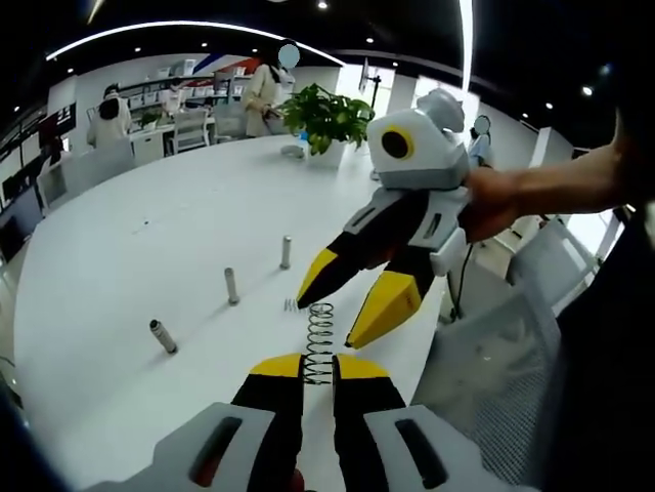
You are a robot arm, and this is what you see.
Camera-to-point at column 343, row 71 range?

approx. 4.303 meters

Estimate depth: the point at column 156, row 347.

approx. 0.189 meters

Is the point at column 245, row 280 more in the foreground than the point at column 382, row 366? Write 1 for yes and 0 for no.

0

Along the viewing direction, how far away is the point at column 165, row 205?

approx. 0.434 meters

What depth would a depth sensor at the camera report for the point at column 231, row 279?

approx. 0.242 meters

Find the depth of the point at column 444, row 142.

approx. 0.117 meters

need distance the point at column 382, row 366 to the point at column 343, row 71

approx. 6.576 meters

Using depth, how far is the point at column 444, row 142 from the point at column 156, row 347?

approx. 0.353 meters

